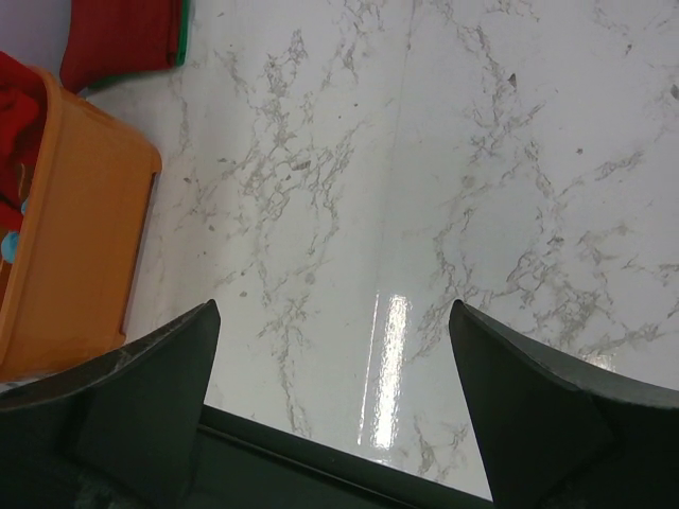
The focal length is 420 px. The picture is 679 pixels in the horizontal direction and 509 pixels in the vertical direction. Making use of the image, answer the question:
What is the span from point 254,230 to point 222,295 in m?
0.09

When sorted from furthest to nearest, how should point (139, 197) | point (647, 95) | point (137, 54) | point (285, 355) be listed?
point (137, 54)
point (139, 197)
point (285, 355)
point (647, 95)

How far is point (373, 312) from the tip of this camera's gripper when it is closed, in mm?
280

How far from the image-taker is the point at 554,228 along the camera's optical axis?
36.1 cm

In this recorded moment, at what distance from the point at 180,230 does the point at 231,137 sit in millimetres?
144

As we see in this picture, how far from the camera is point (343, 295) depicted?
44.2cm

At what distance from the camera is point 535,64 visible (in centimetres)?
39.0

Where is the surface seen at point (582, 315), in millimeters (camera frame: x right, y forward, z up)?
(204, 342, -50)

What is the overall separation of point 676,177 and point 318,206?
1.069 ft

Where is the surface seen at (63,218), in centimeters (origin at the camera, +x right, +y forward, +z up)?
(-31.3, 46.9, 4.2)

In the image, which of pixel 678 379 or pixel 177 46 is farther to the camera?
pixel 177 46

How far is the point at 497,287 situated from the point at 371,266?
0.12 metres

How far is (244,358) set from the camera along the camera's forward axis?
486 mm

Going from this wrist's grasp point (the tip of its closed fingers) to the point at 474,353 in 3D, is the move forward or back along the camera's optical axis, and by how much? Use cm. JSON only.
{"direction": "back", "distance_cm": 2.5}

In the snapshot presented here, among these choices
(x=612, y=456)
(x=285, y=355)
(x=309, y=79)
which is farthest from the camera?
(x=309, y=79)

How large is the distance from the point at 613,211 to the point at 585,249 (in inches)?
1.52

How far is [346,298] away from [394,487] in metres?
0.19

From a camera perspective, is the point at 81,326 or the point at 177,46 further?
the point at 177,46

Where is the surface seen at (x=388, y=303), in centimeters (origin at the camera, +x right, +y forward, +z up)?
(5.2, 41.8, -4.9)

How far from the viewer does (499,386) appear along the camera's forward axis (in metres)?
0.10

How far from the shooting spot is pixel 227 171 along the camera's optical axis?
21.40 inches

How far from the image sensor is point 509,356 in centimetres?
9.8

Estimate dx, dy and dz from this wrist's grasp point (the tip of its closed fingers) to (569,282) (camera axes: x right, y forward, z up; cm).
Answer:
(19.9, 20.1, -0.2)

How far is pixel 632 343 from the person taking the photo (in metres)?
0.32

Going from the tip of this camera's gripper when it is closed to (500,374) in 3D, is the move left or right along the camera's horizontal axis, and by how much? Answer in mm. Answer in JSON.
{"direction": "right", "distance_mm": 43}

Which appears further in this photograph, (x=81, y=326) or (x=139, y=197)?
(x=139, y=197)

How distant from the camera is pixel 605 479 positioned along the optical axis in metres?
0.07
